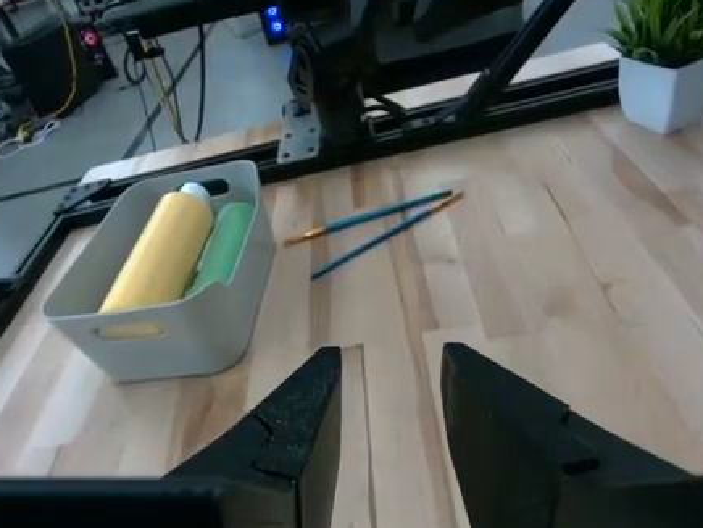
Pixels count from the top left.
Q1. Which direction, right or left, takes the gripper closer to the green bottle seen at (232,223)?
A1. left

Q2. Which direction, right or left, takes the gripper farther from the yellow bottle seen at (157,270)?
A2. right

Q3. If the gripper moves 0.36 m forward, will its fingertips undershoot the yellow bottle seen at (157,270)? True or false?
A3. false

